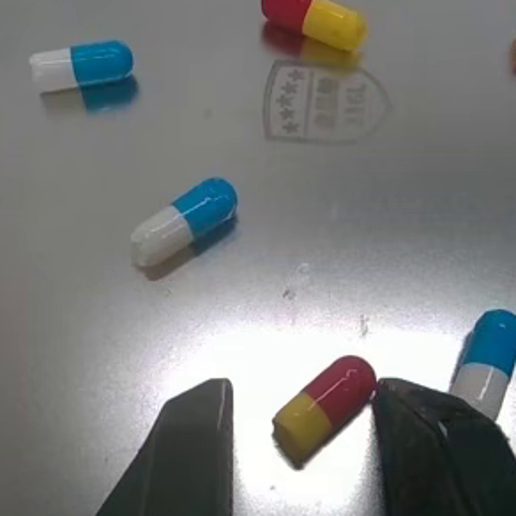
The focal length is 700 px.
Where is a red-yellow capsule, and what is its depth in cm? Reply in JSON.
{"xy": [324, 407], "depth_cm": 10.0}
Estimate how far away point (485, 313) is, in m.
0.107
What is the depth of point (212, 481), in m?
0.072
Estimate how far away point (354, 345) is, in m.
0.109
